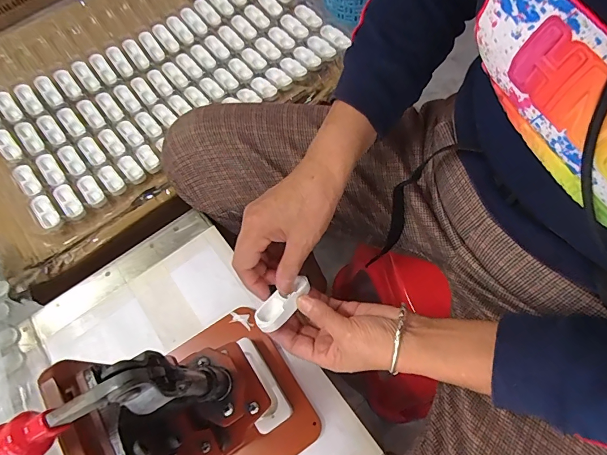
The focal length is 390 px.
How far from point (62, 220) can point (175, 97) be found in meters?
0.279

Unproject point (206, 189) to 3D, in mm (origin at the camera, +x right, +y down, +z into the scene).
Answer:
(-112, -44, 467)

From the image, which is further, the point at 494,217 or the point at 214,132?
the point at 214,132

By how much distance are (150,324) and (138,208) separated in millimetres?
191

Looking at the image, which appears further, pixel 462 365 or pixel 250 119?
pixel 250 119

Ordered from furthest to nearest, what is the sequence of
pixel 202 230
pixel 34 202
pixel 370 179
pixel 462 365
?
pixel 34 202 → pixel 202 230 → pixel 370 179 → pixel 462 365

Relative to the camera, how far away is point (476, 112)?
342 mm

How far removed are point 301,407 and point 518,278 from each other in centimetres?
24.5

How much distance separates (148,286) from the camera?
473 mm

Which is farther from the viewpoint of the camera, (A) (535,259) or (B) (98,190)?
(B) (98,190)

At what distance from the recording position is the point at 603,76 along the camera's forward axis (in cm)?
18.1

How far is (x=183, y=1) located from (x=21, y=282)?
0.569m

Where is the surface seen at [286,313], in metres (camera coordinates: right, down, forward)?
(-0.015, 0.080, 0.365)

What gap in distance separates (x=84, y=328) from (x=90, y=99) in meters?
0.422

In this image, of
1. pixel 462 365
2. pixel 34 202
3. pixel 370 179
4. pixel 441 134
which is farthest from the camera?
pixel 34 202

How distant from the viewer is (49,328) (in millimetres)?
471

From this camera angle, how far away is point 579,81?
191mm

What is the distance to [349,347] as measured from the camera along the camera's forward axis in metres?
0.339

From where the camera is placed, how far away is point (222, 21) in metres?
0.751

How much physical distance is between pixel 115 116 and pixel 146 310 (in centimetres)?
38.6

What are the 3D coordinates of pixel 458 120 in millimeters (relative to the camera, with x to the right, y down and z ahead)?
(153, -106, 374)

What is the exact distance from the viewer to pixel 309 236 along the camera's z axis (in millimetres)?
348

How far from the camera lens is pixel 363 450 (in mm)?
389
